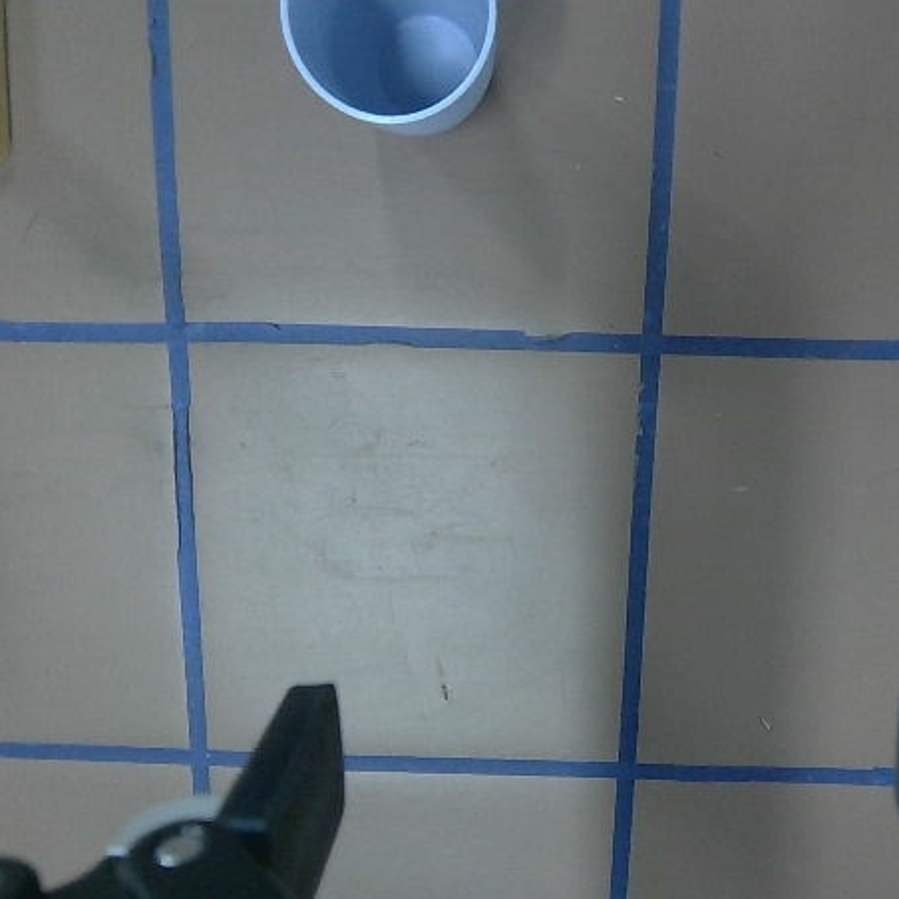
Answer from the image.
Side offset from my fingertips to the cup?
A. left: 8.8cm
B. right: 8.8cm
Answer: A.
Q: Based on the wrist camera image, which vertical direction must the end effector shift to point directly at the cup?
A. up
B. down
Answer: A.
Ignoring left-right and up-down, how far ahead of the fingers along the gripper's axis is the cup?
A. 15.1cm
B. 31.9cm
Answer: B.
